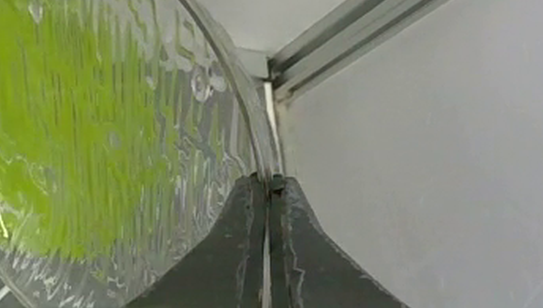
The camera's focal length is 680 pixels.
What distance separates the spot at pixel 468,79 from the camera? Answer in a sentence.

The spot at pixel 468,79 has a depth from the camera of 419 mm.

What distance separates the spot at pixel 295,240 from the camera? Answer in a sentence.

The spot at pixel 295,240 has a depth from the camera of 104 mm.

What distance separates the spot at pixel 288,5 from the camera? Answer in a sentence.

The spot at pixel 288,5 has a depth from the camera of 480 mm.

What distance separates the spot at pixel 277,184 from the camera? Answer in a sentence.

The spot at pixel 277,184 has a depth from the camera of 138 mm.

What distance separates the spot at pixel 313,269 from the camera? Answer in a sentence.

The spot at pixel 313,269 has a depth from the camera of 93 mm.

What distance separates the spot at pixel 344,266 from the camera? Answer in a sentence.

The spot at pixel 344,266 has a depth from the camera of 96 mm.

